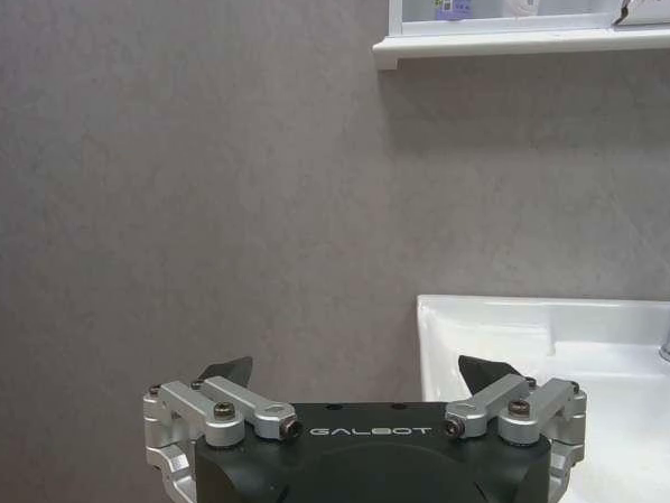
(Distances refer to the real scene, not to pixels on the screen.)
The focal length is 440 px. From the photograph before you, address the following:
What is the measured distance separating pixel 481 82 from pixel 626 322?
444 millimetres

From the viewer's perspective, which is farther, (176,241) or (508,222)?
(176,241)

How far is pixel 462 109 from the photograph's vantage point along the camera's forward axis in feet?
2.25

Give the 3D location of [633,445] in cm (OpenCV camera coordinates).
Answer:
(41.9, 27.2, 61.0)

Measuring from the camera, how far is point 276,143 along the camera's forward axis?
2.416ft

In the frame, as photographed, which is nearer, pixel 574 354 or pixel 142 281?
pixel 574 354

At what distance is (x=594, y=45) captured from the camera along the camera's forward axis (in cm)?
52.8

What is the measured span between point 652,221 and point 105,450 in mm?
1130

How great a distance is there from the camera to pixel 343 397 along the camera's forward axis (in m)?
0.83

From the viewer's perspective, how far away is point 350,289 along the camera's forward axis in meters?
0.78

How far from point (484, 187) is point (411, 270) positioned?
0.586 ft

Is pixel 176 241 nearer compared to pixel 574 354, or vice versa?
pixel 574 354

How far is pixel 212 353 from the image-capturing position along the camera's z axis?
2.770 feet

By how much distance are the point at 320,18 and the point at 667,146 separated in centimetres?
55.5

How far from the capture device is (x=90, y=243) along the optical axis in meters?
0.82

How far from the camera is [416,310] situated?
77.0 centimetres

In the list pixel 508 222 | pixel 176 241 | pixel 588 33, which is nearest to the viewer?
pixel 588 33

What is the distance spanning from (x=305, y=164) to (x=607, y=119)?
466 millimetres

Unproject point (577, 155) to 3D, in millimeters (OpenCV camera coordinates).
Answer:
(372, -148, 680)

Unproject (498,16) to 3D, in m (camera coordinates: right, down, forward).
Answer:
(0.212, -0.307, 0.581)

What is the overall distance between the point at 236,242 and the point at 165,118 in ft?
0.79

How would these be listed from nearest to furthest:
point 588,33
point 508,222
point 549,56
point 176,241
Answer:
point 588,33 < point 549,56 < point 508,222 < point 176,241

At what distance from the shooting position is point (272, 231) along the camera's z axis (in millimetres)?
771
